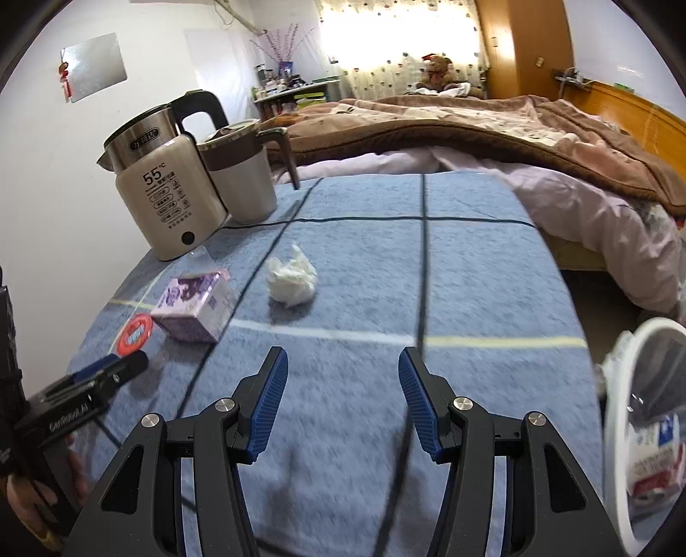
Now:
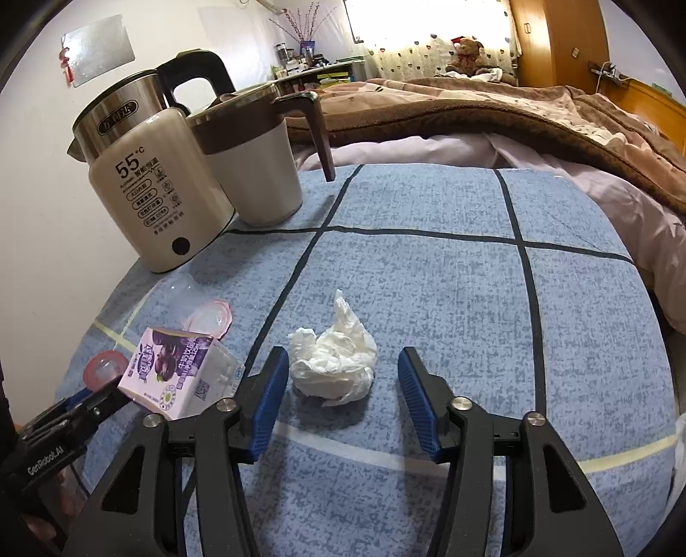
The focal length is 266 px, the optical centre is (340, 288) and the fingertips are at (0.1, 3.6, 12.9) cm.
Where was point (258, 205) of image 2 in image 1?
[246, 207]
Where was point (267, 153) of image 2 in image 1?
[252, 171]
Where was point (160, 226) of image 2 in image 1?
[173, 222]
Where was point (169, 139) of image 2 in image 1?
[181, 158]
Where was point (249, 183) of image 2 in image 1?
[240, 192]
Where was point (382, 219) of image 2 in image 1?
[330, 212]
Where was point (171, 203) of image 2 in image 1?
[183, 205]
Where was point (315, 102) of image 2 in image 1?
[285, 136]
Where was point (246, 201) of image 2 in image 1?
[237, 204]
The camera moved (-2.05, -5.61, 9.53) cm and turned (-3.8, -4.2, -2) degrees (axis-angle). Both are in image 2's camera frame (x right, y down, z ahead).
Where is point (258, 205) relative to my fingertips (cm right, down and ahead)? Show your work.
In image 1: (246, 207)
Lens distortion: too large to triangulate
Estimated depth ≈ 23.5 cm
Right of the camera ≈ -7.8 cm
Down from the camera ≈ -7.9 cm
From the fingertips = (right, down, depth) − fingertips = (-7.8, -7.9, 23.5) − (0.1, 3.6, 12.9) = (-7.9, -11.5, 10.6) cm
Would closing now pinch that exact spot? no
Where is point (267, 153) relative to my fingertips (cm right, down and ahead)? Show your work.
In image 1: (252, 171)
Lens distortion: too large to triangulate
Estimated depth ≈ 19.9 cm
Right of the camera ≈ -6.3 cm
Down from the camera ≈ -11.6 cm
From the fingertips = (right, down, depth) − fingertips = (-6.3, -11.6, 19.9) − (0.1, 3.6, 12.9) = (-6.4, -15.2, 7.0) cm
Would closing now pinch that exact spot? no
